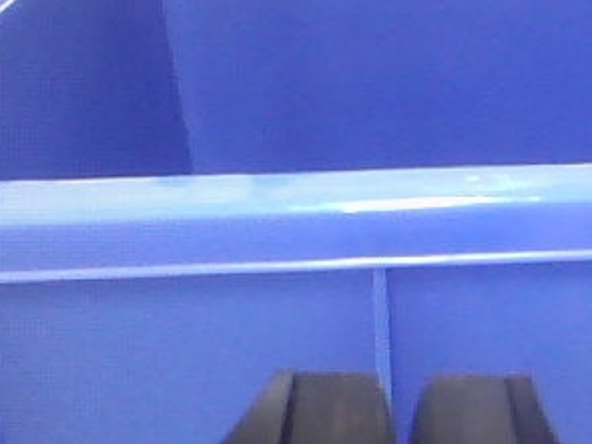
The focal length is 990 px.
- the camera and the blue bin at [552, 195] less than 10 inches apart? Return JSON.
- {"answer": true}
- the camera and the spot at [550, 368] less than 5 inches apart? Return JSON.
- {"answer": false}
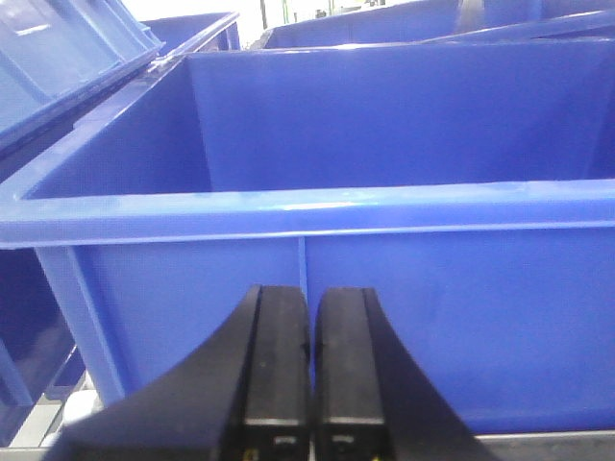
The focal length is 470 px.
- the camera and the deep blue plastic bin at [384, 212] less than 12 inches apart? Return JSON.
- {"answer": true}
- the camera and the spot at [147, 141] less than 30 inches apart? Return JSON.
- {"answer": true}
